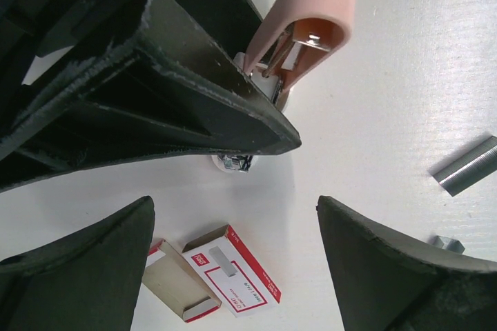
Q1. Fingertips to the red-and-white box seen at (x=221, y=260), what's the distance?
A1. I estimate 67 mm.

